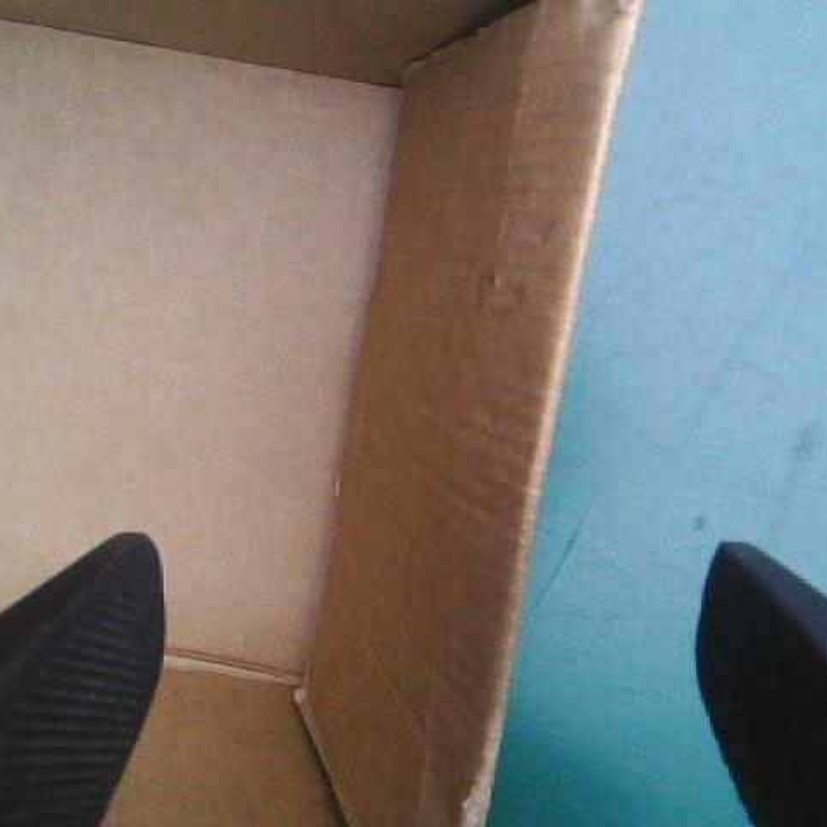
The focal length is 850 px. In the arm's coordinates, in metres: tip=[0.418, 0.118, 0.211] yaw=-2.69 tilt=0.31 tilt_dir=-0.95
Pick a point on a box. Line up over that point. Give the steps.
Box: at (236, 310)
Spot straight below the gripper: (449, 463)
Offset right in the picture ~ -0.062 m
Offset up in the picture ~ 0.042 m
Picture right, in the arm's axes = (cos(yaw), sin(yaw)) = (cos(-2.69), sin(-2.69)) = (-0.900, -0.436)
Picture up, in the arm's axes = (-sin(yaw), cos(yaw)) = (0.436, -0.900)
Move = offset right * picture right + offset up * picture up = -0.062 * (-0.900, -0.436) + 0.042 * (0.436, -0.900) = (0.074, -0.011) m
New position = tip + move = (0.418, 0.118) + (0.074, -0.011) = (0.492, 0.107) m
Distance to move = sqrt(0.074**2 + (-0.011)**2) = 0.075 m
Lined up already (within 0.02 m)? 0.075 >= 0.02, so no
